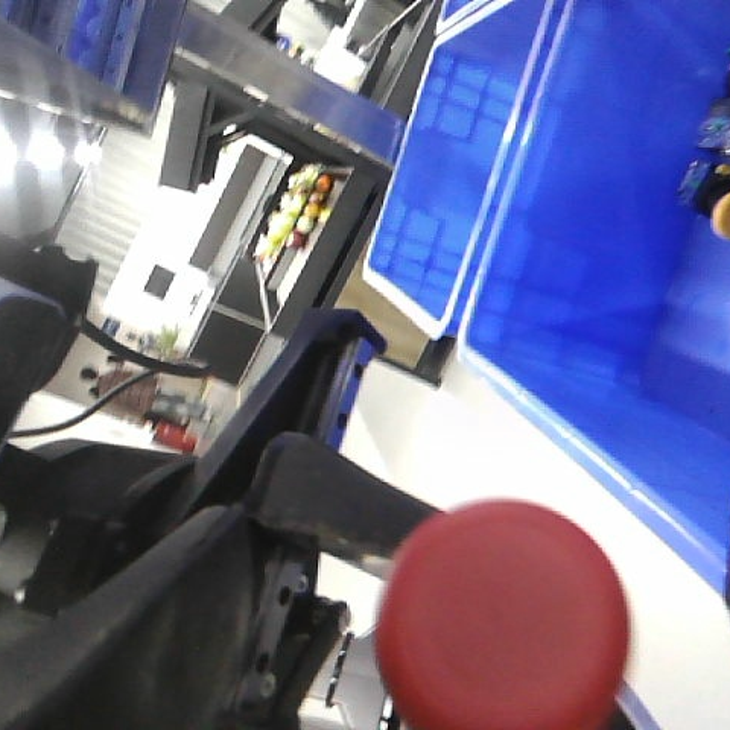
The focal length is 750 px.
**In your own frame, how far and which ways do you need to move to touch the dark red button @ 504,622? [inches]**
0.1 right, 0.1 down, 0.5 back

